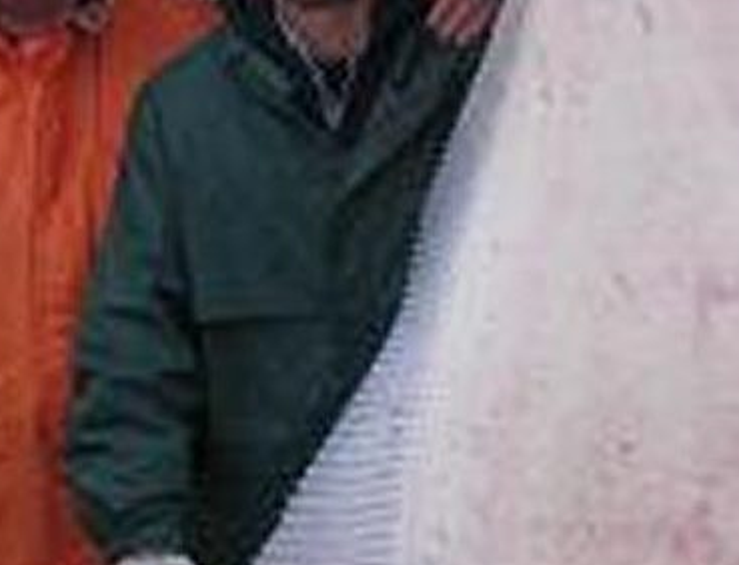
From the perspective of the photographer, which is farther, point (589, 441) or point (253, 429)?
point (253, 429)

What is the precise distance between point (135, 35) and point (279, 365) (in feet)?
1.61

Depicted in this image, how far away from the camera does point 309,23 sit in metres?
4.01

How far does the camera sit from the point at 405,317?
3542 mm

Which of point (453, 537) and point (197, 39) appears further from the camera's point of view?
point (197, 39)

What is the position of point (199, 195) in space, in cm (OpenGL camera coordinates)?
(-19, 10, -403)

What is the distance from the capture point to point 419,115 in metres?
4.00

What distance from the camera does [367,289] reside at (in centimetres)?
404

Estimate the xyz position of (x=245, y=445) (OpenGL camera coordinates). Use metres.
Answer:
(-0.14, -0.19, -4.11)

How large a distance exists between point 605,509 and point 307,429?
69 cm

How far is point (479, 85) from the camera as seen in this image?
3543 millimetres

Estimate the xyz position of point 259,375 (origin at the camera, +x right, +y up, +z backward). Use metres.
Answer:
(-0.13, -0.11, -4.08)

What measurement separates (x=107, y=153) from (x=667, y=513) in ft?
3.48

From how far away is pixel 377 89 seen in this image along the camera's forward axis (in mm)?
4013

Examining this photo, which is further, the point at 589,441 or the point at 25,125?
the point at 25,125

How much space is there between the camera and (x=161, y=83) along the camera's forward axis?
4089mm

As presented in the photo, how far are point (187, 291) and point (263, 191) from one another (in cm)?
14

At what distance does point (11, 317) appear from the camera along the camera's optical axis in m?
4.21

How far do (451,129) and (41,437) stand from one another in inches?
25.7

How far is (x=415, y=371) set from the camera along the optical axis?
3511 mm

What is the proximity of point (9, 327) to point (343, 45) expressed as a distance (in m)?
0.54
